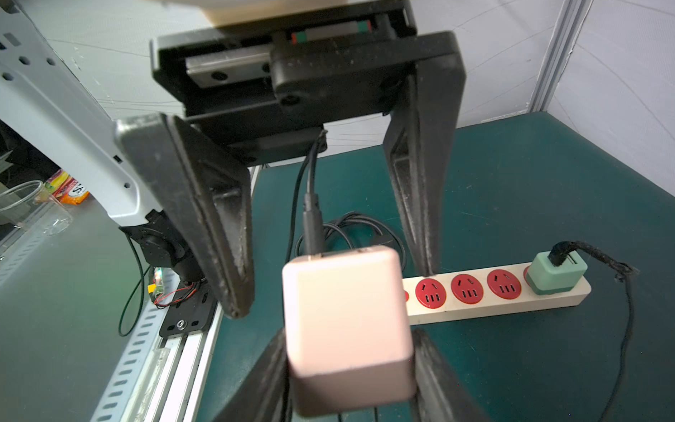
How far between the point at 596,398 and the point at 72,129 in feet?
1.848

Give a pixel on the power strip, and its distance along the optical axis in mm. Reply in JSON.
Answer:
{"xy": [478, 310], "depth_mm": 293}

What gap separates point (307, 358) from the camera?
0.252 feet

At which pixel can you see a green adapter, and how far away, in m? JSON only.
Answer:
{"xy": [557, 273], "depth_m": 0.253}

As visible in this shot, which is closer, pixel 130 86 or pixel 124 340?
pixel 124 340

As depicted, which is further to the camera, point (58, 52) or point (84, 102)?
point (58, 52)

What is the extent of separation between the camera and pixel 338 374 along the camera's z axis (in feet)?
0.250

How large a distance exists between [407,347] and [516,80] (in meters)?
0.742

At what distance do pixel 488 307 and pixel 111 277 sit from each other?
61.9 cm

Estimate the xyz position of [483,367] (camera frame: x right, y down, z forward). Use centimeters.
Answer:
(16.8, 16.6, 27.5)

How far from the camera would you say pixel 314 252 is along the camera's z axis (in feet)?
0.296

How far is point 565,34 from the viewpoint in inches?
19.93

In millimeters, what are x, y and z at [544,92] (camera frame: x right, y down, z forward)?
(523, -280, 586)

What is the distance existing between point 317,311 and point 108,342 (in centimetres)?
46.3

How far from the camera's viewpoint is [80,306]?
42.1 centimetres

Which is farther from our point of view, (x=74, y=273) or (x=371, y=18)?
(x=74, y=273)

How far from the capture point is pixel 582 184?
1.438ft

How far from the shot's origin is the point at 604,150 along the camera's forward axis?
48.2 cm

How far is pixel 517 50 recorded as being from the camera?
0.540m
